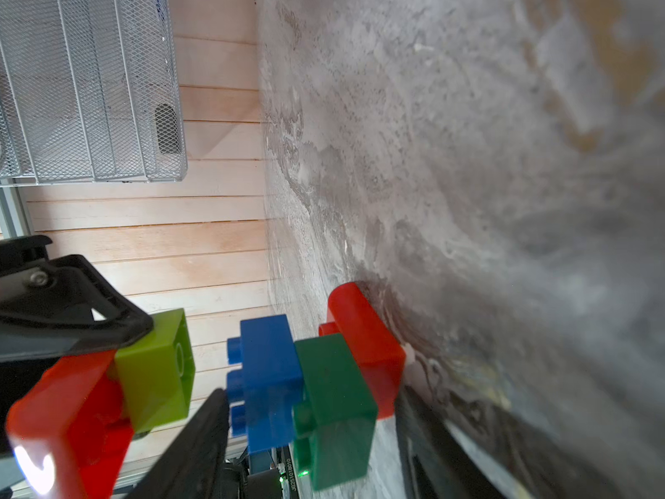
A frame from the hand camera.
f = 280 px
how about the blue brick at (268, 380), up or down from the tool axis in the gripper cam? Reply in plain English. Going by the hand-eye camera, the hand must shift toward the blue brick at (268, 380) up.
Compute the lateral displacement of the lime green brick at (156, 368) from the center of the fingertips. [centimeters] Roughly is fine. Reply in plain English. With respect to the gripper tips, the lateral displacement of the lime green brick at (156, 368) is 6 cm to the left.
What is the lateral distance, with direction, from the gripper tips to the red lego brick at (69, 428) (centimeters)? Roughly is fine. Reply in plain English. The left/right displacement of the red lego brick at (69, 428) relative to the tool tip is 6 cm to the left.
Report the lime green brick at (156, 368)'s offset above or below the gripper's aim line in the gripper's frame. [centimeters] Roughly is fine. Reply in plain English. On the wrist cam picture, the lime green brick at (156, 368) is away from where the fingers aim, vertically, by 1 cm up.
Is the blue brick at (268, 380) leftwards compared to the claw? yes
